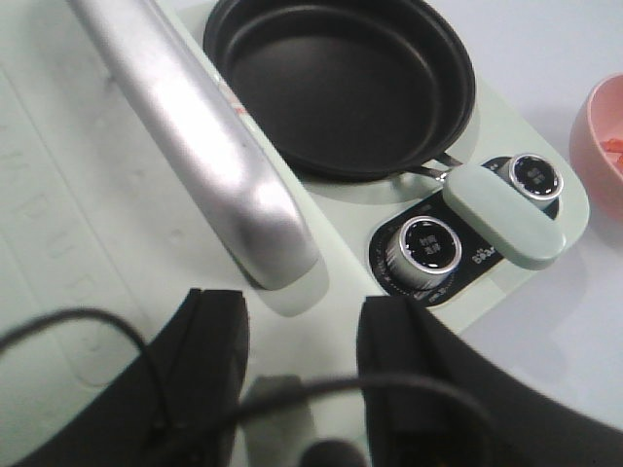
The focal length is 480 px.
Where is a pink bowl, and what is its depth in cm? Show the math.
Position in the image: (606, 187)
Endpoints: (596, 86), (596, 203)
Apparent size = 203 − 86 = 117 px
Actual size ≈ 8.4 cm
Distance from the camera = focal length × actual size / apparent size = 480 × 8.4 / 117 = 34.5 cm
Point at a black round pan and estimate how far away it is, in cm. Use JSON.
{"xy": [357, 88], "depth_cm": 31.0}
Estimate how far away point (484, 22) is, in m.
0.46
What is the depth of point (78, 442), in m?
0.07
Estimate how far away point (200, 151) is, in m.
0.13
